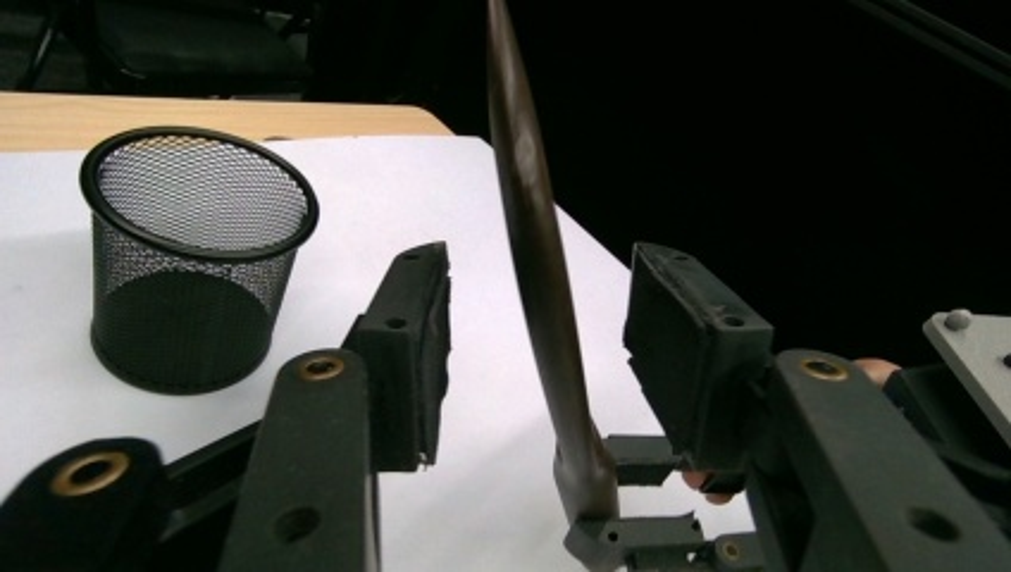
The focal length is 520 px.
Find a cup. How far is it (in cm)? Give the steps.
Position in the image: (206, 208)
Opposite edges: (194, 128), (213, 390)
Size in pixels = √((213 - 194)² + (390 - 128)²) = 263 px
Actual size ≈ 12.8 cm
Distance = focal length × actual size / size in pixels = 520 × 12.8 / 263 = 25.3 cm
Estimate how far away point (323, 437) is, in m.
0.058
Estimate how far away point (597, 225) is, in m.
1.345
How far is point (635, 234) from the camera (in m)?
1.293
